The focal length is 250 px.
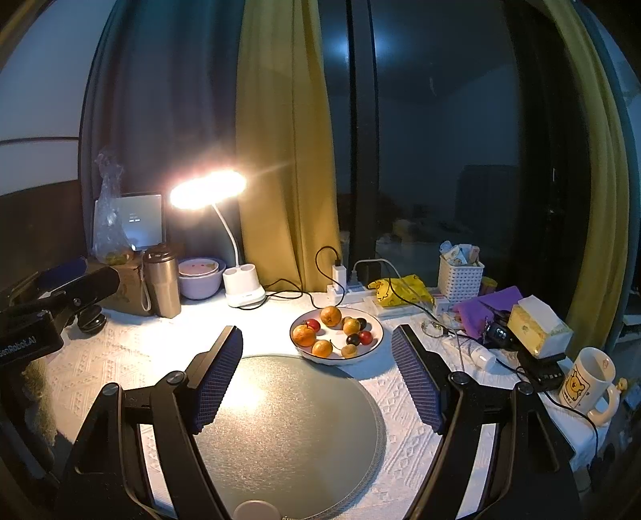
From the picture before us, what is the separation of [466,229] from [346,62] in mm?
658

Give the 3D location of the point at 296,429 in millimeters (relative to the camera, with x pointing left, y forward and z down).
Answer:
(28, 269, 222)

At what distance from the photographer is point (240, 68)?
440 millimetres

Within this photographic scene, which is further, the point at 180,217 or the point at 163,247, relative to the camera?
the point at 180,217

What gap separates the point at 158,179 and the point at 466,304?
87.2cm

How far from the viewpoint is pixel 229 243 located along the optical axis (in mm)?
621

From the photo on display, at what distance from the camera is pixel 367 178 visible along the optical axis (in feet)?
2.081

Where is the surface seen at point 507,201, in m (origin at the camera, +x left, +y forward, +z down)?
(-0.727, 0.715, -0.231)

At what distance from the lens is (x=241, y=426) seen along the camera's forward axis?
0.873ft

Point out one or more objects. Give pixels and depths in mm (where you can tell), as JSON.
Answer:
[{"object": "round frosted glass plate", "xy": [289, 421]}, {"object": "steel flask", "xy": [162, 281], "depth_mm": 476}, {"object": "power strip", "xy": [344, 290], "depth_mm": 629}, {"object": "pink bowl", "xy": [200, 275], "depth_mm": 572}, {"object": "white bowl", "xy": [378, 338], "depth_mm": 442}, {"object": "lit desk lamp", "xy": [240, 289], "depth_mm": 626}]

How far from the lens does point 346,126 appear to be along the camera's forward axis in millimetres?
597

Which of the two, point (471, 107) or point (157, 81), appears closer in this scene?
point (157, 81)

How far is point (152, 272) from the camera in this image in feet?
1.513

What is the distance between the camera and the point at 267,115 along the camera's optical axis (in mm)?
472

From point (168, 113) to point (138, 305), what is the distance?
1.725 feet

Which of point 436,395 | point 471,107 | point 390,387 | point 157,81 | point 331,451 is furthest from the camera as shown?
point 471,107

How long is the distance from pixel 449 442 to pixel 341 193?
0.656 m

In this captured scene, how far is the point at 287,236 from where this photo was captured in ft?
2.006
